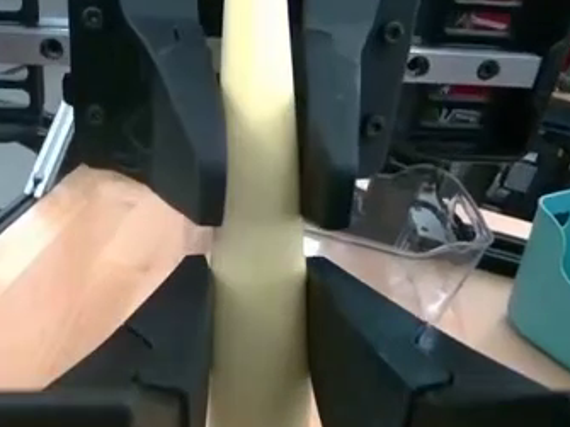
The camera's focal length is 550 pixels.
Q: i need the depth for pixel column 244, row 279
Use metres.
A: 0.098 m
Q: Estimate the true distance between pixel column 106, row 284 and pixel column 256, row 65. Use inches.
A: 14.6 in
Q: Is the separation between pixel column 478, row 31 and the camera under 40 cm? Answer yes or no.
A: yes
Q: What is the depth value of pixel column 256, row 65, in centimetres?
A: 10.1 cm
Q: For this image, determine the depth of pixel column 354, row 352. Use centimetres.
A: 7.8 cm
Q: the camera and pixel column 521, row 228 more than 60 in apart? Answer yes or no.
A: no
